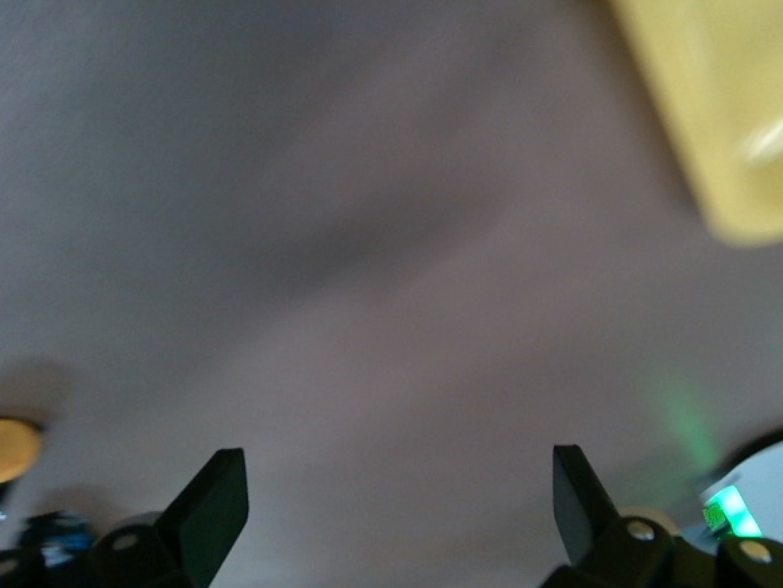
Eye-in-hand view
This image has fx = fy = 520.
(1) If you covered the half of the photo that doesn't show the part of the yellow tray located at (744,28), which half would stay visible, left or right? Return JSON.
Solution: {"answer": "right"}
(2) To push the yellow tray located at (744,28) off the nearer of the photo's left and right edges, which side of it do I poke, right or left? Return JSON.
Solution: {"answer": "left"}
